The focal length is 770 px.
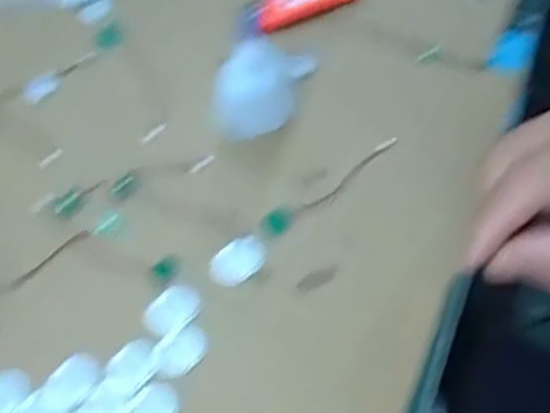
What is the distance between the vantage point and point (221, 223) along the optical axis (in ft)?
1.488

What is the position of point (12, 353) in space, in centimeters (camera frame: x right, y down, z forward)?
(-14.4, 8.1, 42.2)

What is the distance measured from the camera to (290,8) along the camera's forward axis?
49.8 cm

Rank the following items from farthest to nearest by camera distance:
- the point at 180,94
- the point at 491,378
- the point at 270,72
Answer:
the point at 491,378, the point at 180,94, the point at 270,72

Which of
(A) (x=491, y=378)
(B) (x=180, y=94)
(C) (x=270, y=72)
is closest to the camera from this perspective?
(C) (x=270, y=72)

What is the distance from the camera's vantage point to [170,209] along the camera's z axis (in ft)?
1.503

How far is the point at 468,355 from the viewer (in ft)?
1.904

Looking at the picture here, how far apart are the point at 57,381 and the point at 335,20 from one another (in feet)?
0.922

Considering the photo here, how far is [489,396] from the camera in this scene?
22.48 inches

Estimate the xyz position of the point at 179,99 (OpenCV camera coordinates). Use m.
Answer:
(-0.060, -0.067, 0.480)

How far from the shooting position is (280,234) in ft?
1.466

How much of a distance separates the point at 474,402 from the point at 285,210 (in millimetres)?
235

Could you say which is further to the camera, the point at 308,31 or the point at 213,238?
the point at 308,31

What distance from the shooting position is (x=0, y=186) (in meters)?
0.469

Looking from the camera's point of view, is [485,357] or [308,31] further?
[485,357]

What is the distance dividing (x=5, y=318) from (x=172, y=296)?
0.094 m

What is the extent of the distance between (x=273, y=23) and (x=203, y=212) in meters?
0.135

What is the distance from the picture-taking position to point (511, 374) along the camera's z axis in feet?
1.874

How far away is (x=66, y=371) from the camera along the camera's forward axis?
16.45 inches

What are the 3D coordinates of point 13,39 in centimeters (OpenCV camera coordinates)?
(-17.0, -10.9, 50.0)

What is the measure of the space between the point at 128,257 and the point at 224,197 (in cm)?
6.7

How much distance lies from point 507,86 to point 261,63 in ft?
0.558

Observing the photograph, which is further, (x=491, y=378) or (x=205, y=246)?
(x=491, y=378)
